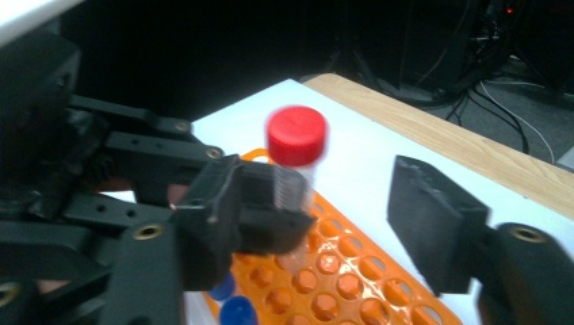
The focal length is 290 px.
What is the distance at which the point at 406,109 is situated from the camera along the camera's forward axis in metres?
0.472

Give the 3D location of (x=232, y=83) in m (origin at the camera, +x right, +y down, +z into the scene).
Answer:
(-0.204, -0.303, 1.117)

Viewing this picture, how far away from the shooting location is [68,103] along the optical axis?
125 mm

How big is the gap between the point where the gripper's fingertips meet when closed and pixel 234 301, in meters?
0.070

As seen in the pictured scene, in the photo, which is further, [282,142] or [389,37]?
[389,37]

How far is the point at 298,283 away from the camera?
208 mm

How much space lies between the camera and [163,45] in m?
0.848

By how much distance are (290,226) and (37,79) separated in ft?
0.346

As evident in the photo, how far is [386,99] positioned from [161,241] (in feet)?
1.619

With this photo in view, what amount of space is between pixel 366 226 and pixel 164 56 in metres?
0.812

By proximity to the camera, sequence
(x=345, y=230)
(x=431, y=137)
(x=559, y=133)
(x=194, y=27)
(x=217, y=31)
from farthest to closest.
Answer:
(x=559, y=133) > (x=217, y=31) > (x=194, y=27) > (x=431, y=137) > (x=345, y=230)

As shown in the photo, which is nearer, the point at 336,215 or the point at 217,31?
the point at 336,215

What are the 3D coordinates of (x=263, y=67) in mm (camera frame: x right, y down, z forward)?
(-95, -404, 1237)

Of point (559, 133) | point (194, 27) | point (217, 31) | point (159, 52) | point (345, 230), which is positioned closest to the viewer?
point (345, 230)

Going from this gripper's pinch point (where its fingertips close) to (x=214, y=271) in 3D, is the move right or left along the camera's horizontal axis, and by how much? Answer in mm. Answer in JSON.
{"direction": "left", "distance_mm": 28}

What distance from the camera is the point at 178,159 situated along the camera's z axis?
0.132 meters

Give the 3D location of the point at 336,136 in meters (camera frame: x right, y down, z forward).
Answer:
(0.070, -0.037, 0.406)

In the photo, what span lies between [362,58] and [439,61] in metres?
0.349

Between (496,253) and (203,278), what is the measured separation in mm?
69

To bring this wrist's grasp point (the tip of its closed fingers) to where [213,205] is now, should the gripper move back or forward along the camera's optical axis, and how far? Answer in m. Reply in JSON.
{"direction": "back", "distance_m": 0.042}

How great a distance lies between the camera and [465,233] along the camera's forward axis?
2.72 inches

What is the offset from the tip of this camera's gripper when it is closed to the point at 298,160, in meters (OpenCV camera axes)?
(-0.005, -0.009, -0.016)

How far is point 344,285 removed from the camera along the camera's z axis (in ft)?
0.669

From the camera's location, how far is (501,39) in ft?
4.984

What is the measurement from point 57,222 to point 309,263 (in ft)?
0.528

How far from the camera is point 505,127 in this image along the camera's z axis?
1.335 metres

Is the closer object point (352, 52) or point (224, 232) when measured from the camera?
point (224, 232)
